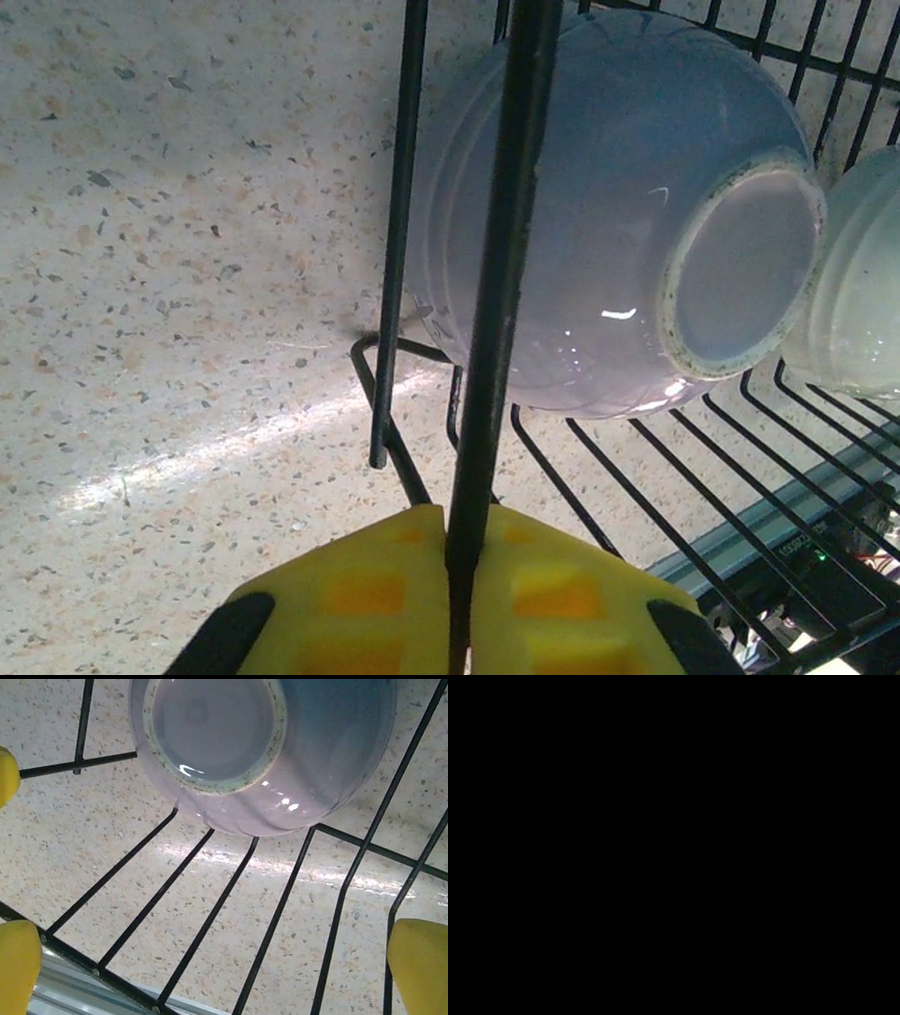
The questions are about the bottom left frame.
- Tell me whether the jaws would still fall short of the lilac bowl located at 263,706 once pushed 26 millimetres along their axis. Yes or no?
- yes
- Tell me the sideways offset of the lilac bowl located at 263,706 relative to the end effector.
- 0.015 metres right
